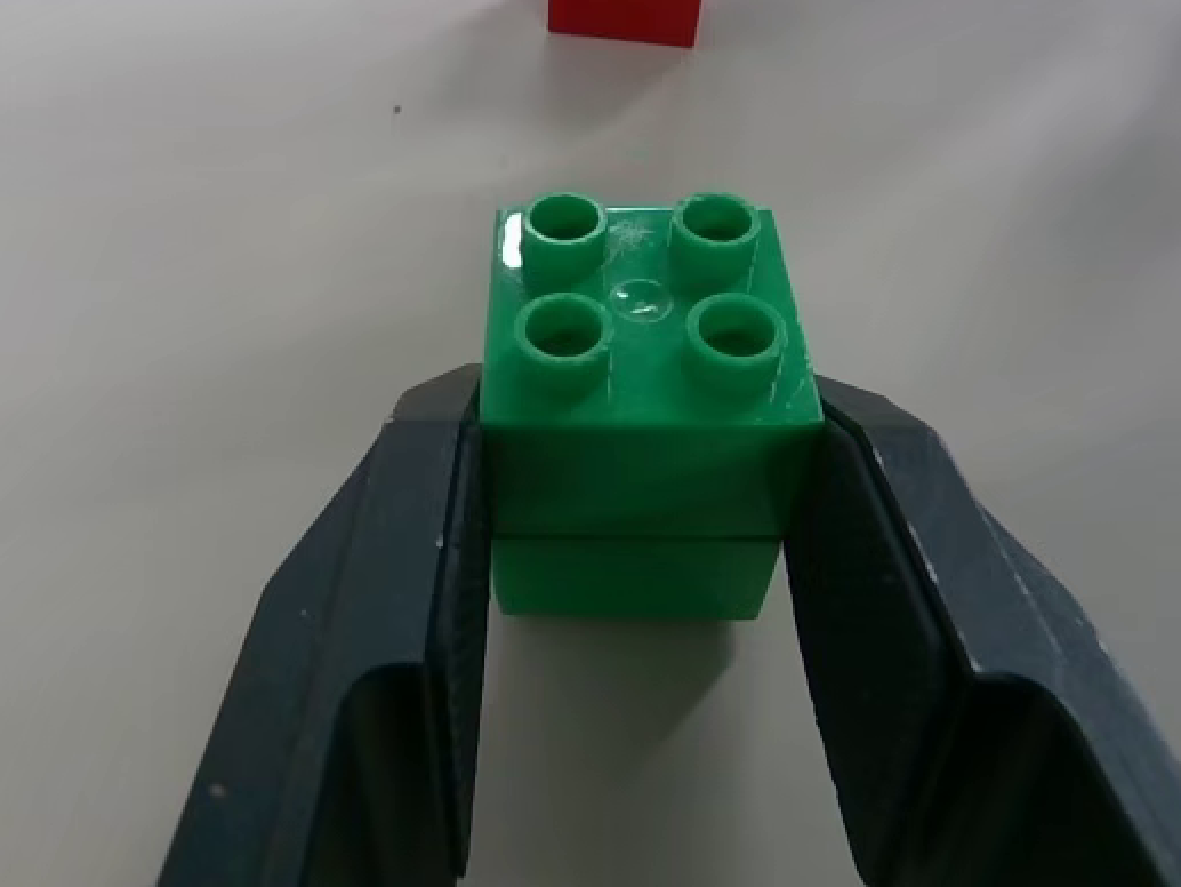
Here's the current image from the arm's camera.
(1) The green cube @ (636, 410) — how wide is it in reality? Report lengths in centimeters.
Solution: 3.1 cm
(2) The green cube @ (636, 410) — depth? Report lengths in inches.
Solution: 3.2 in
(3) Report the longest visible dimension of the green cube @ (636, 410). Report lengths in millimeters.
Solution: 46 mm
